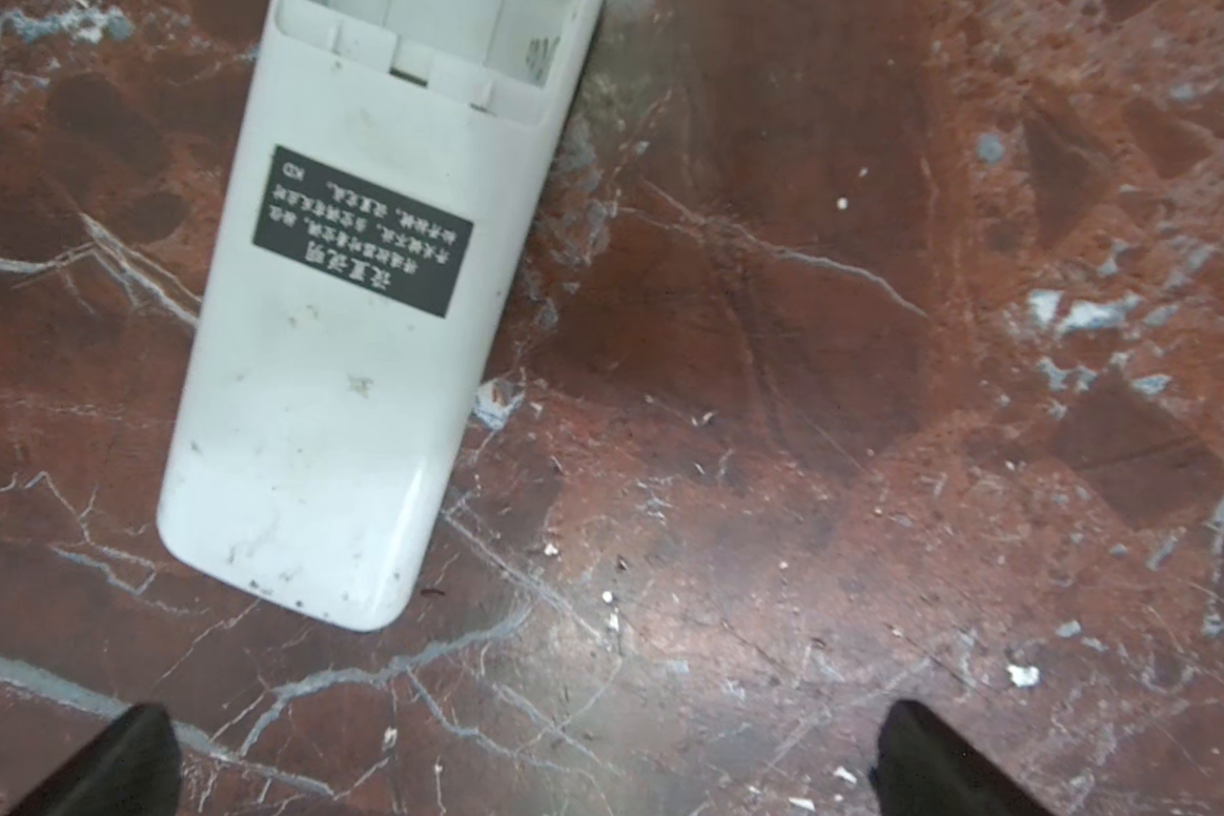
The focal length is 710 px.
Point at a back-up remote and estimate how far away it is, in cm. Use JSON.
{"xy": [373, 238], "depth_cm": 12.5}
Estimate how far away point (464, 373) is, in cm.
13.1
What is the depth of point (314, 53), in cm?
12.0
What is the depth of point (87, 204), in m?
0.15
